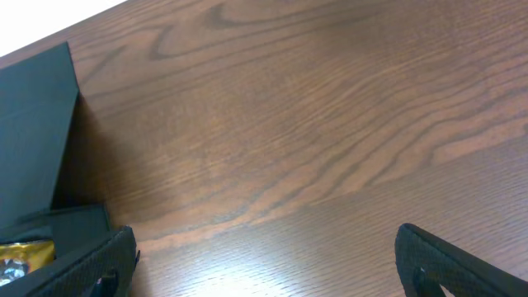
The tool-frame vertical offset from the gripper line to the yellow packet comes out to 19 centimeters down.
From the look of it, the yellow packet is 33 centimeters from the camera.
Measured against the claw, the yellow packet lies left.
